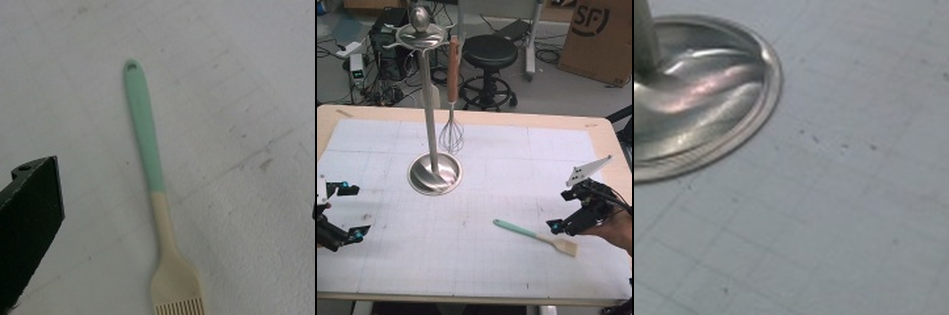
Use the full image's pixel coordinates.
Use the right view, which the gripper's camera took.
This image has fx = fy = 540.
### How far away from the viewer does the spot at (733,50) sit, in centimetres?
~32.9 centimetres

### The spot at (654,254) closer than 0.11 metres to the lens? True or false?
false

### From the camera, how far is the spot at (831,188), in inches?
~10.1 inches

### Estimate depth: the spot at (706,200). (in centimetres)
~25.7 centimetres

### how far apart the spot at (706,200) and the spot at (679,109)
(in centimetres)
~6.4 centimetres

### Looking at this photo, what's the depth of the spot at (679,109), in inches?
~11.6 inches

